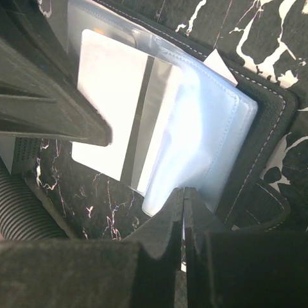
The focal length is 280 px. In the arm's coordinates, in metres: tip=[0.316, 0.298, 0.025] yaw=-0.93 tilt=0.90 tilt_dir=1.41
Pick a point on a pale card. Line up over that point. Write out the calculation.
Pale card: at (108, 106)
Going straight down, the gripper lands at: (196, 186)
Error right in the picture ~ -0.050 m
Error up in the picture ~ 0.043 m
Picture right, in the arm's axes = (cos(yaw), sin(yaw)) = (cos(-0.93), sin(-0.93)) = (0.598, -0.802)
Picture up, in the arm's axes = (-sin(yaw), cos(yaw)) = (0.802, 0.598)
Move = error right * picture right + error up * picture up = -0.050 * (0.598, -0.802) + 0.043 * (0.802, 0.598) = (0.005, 0.066) m
Target = tip + move = (0.316, 0.298) + (0.005, 0.066) = (0.321, 0.364) m
Length of the move = sqrt(0.005**2 + 0.066**2) = 0.066 m
Lined up to begin with (within 0.02 m)? 0.066 >= 0.02, so no
